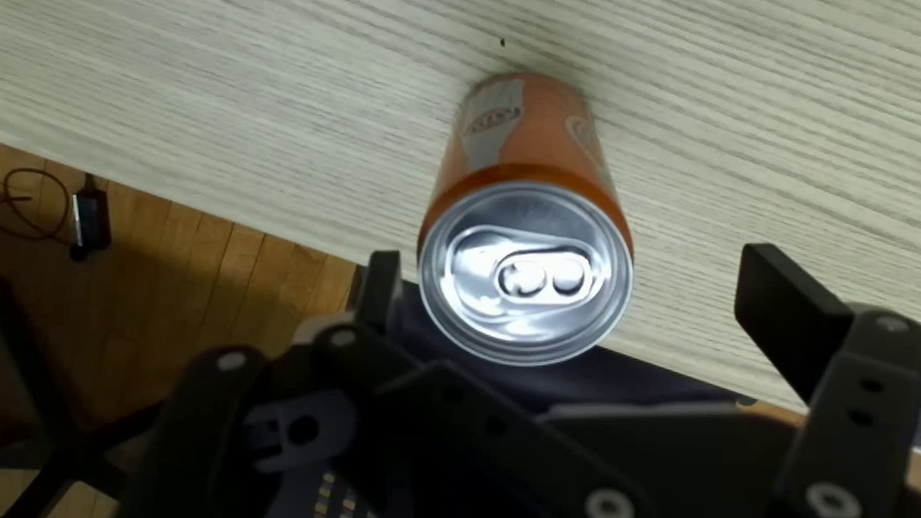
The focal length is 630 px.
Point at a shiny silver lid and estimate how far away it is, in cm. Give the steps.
Position in the image: (525, 257)
Edges: (420, 273), (632, 273)
Size in the image = 632 − 420 = 212 px
Physical size ≈ 5.3 cm
Depth = focal length × physical size ÷ size in the image = 630 × 5.3 ÷ 212 = 15.8 cm
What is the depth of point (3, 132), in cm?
27.3
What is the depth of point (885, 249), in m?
0.255
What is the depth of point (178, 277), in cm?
120.9
